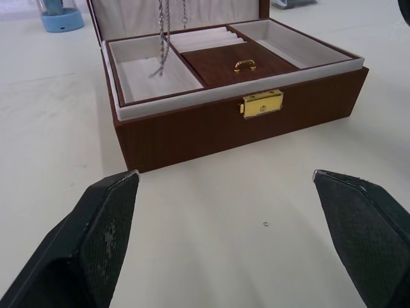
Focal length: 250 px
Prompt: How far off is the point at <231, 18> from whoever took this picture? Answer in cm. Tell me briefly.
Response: Maybe 34.3 centimeters.

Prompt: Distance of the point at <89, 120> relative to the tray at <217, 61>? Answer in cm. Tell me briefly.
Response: Straight line: 14.7 centimeters.

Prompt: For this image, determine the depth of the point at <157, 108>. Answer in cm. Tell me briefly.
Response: The depth is 17.7 centimeters.

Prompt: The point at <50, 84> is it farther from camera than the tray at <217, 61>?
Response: Yes.

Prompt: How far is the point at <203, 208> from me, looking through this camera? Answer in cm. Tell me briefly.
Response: About 17.5 centimeters.

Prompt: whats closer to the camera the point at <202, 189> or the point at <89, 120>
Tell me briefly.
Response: The closer one is the point at <202, 189>.

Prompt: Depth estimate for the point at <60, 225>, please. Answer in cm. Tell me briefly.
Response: Maybe 6.2 centimeters.

